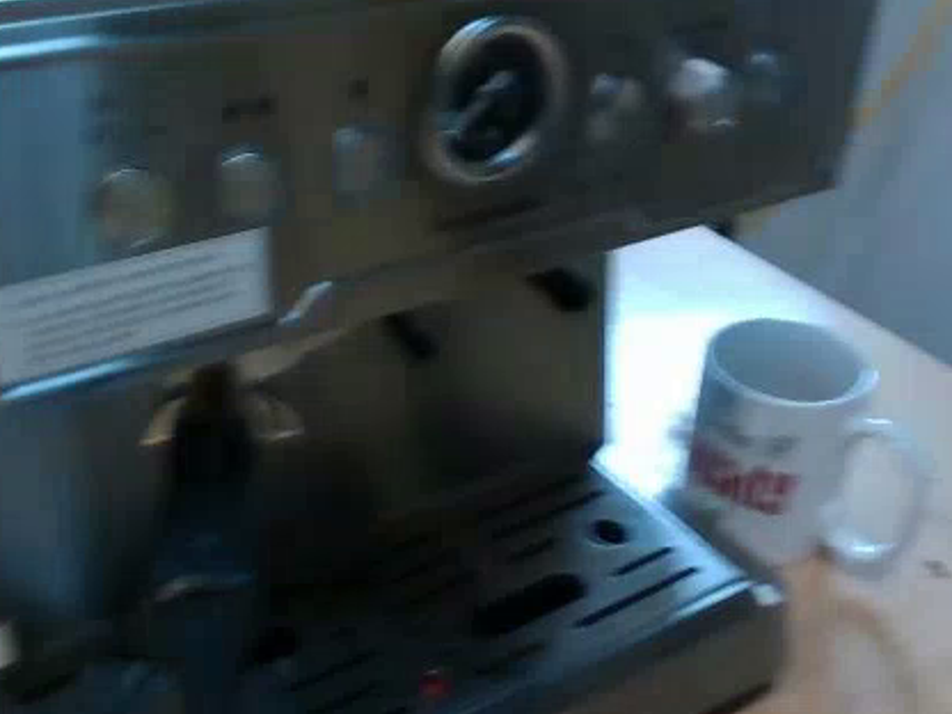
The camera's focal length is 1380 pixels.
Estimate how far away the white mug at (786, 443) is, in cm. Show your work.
Physical size: about 11.9 cm
Edges: (694, 425), (930, 472)
Size in pixels = sqrt((930 - 694)^2 + (472 - 425)^2) = 241 px
Depth = focal length * physical size / size in pixels = 1380 * 11.9 / 241 = 68.1 cm
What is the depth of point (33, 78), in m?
0.293
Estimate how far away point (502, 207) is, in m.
0.391
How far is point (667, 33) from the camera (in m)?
0.397
